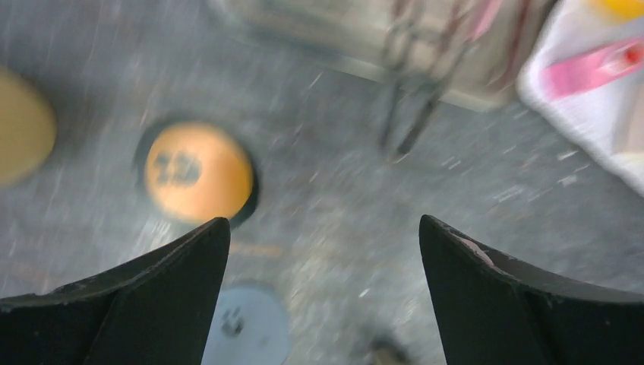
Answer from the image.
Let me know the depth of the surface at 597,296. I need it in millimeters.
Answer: 62 mm
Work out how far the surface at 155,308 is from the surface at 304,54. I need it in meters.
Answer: 0.20 m
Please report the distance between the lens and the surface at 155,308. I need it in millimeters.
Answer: 85 mm
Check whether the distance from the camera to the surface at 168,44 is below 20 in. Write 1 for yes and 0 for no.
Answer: 1
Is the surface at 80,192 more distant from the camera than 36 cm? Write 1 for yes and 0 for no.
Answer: 0
